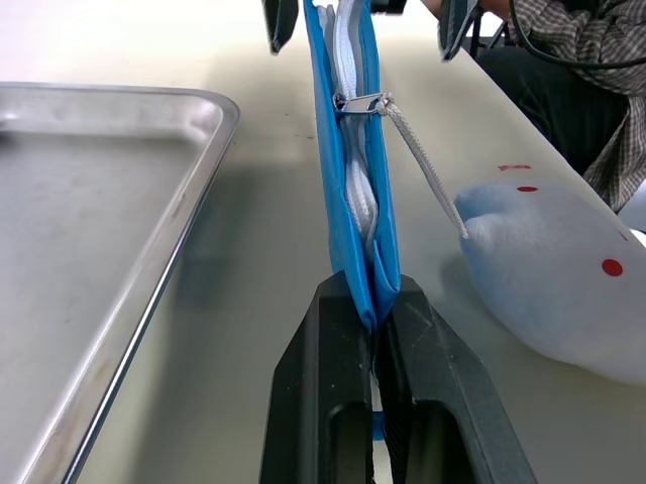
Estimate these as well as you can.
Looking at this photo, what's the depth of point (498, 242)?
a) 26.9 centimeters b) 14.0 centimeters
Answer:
b) 14.0 centimeters
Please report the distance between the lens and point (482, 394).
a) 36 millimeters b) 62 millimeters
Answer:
b) 62 millimeters
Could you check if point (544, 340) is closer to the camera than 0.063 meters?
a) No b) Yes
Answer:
a) No
